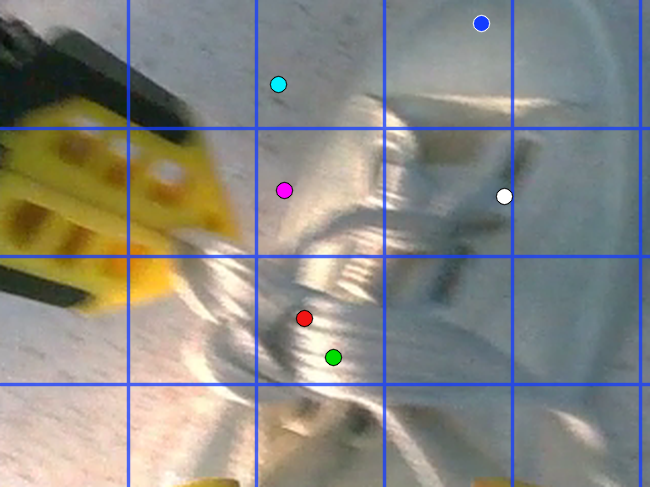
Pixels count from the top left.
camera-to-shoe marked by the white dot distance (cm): 19.2
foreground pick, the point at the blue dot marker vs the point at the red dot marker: point at the red dot marker
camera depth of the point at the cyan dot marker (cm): 29.1
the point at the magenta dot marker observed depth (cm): 27.9
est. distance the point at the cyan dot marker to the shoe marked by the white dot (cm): 12.5
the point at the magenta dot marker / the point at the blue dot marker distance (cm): 9.8
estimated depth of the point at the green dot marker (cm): 15.4
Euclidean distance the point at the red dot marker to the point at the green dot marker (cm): 1.1
